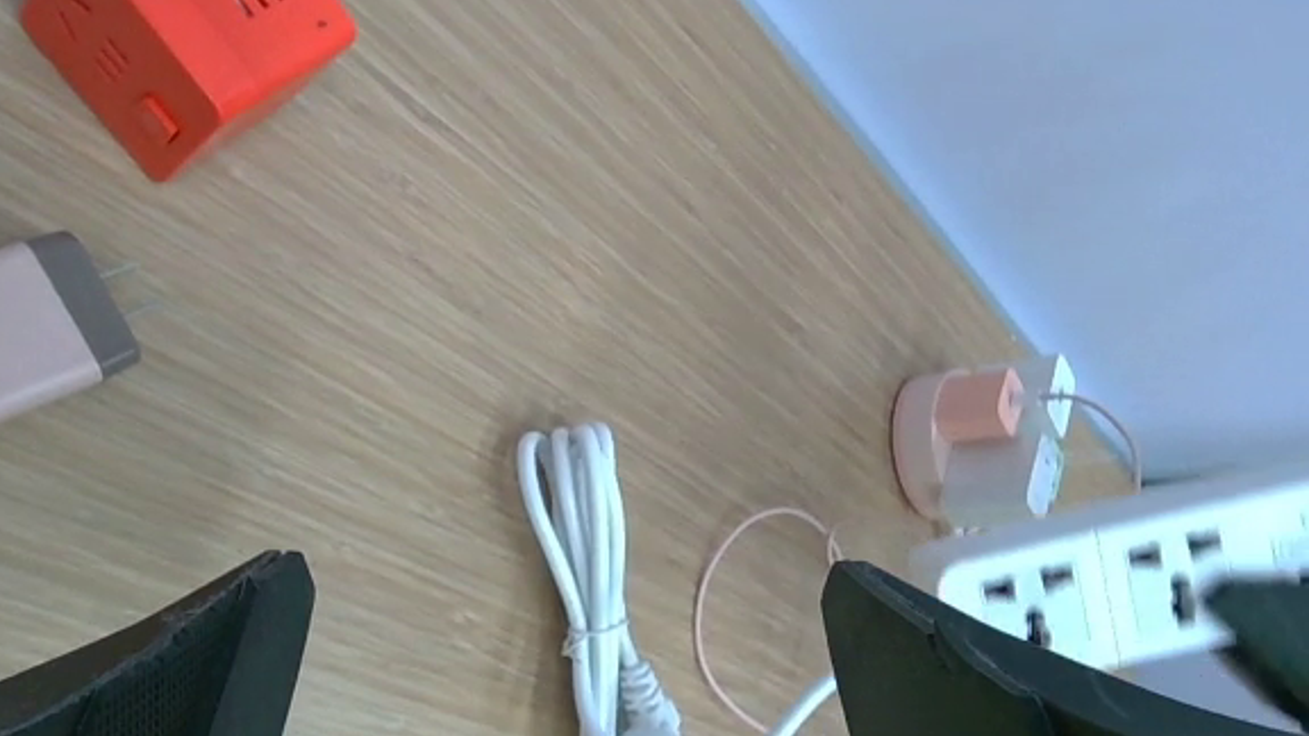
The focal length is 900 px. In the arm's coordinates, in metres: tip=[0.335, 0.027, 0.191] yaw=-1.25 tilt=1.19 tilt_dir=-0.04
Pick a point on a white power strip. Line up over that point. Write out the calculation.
White power strip: at (1098, 582)
Where the gripper would land: (190, 596)
Gap right in the picture ≈ 0.245 m
Gap up in the picture ≈ 0.005 m
Picture right, in the arm's axes = (cos(yaw), sin(yaw)) = (cos(-1.25), sin(-1.25)) = (0.315, -0.949)
Picture up, in the arm's axes = (-sin(yaw), cos(yaw)) = (0.949, 0.315)
Move = gap right × picture right + gap up × picture up = 0.245 × (0.315, -0.949) + 0.005 × (0.949, 0.315) = (0.082, -0.231) m
New position = tip + move = (0.335, 0.027) + (0.082, -0.231) = (0.417, -0.204) m
Length of the move = √(0.082² + (-0.231)²) = 0.245 m
Already lined up (within 0.02 m)? 0.245 ≥ 0.02, so no
